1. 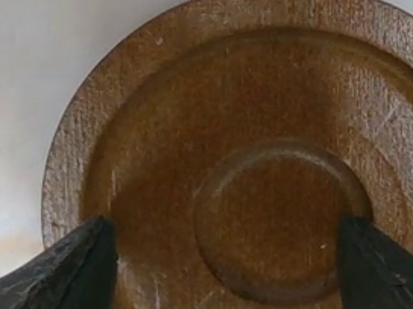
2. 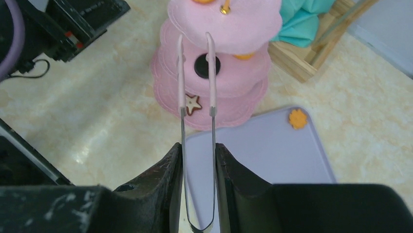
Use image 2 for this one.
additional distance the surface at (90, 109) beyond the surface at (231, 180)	365 mm
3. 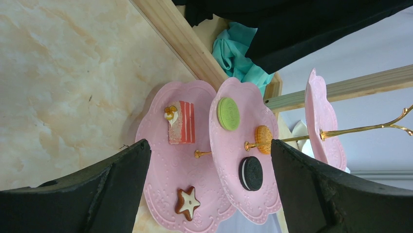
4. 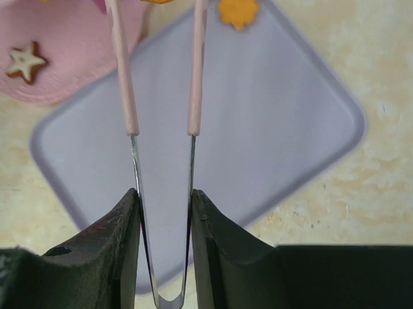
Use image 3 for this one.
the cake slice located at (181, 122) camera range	315 mm
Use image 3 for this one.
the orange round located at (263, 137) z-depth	335 mm
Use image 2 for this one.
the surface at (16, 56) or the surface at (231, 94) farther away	the surface at (231, 94)
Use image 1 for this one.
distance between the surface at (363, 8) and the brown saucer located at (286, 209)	49 mm
